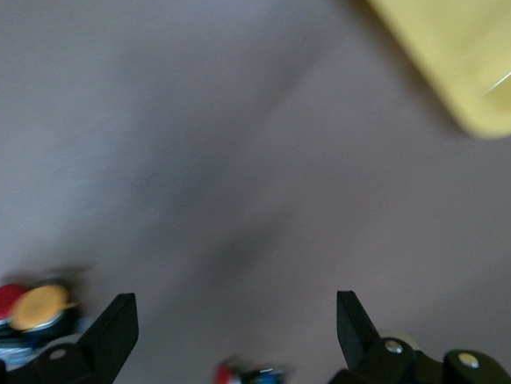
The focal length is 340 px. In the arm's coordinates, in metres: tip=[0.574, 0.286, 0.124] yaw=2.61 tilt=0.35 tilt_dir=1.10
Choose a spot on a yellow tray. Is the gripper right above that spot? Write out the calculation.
Yellow tray: pixel (463, 18)
Where the gripper would land: (240, 178)
Gap right in the picture: about 0.154 m
Gap up in the picture: about 0.119 m
Picture right, in the arm's axes = (cos(yaw), sin(yaw)) = (cos(2.61), sin(2.61)) = (-0.862, 0.507)
Picture up, in the arm's axes = (-sin(yaw), cos(yaw)) = (-0.507, -0.862)
Move = gap right * picture right + gap up * picture up = 0.154 * (-0.862, 0.507) + 0.119 * (-0.507, -0.862) = (-0.193, -0.024) m
New position = tip + move = (0.574, 0.286) + (-0.193, -0.024) = (0.381, 0.262) m
Distance to move = sqrt((-0.193)^2 + (-0.024)^2) = 0.194 m
Lined up (within 0.02 m)? 0.194 >= 0.02, so no
